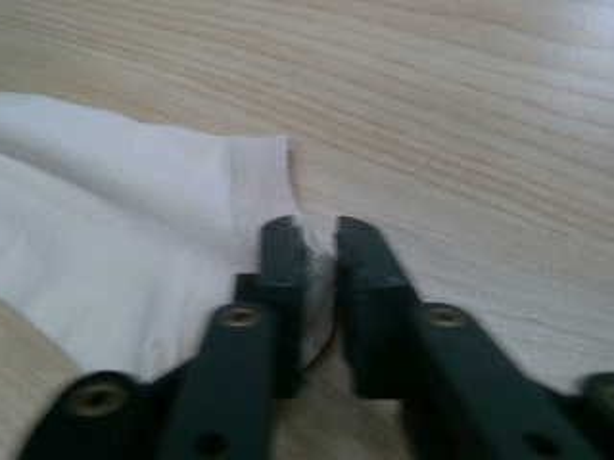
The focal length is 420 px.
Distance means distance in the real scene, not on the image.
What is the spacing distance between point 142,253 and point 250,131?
5.7 cm

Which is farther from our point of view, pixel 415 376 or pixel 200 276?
pixel 200 276

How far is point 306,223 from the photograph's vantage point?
10.5 centimetres

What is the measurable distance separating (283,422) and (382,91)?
0.350 feet

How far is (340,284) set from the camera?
8.7 cm

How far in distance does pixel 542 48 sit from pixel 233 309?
5.25 inches

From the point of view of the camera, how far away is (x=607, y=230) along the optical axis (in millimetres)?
111

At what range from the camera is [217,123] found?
146 mm

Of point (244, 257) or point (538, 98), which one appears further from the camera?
point (538, 98)

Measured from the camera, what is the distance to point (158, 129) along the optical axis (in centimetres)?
14.5

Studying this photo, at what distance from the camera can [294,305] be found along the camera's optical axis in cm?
7.5

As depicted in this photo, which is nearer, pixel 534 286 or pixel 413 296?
pixel 413 296

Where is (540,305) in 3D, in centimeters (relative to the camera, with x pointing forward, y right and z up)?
(10.6, 5.7, -1.9)

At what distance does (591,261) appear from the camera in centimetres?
10.8

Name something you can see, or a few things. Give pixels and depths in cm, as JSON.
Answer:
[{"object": "sock", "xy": [70, 240], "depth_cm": 11.9}]

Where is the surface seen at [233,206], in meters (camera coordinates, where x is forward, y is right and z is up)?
(0.109, -0.020, 0.006)

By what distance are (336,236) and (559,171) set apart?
0.233 ft

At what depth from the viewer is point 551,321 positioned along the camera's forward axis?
0.341 feet
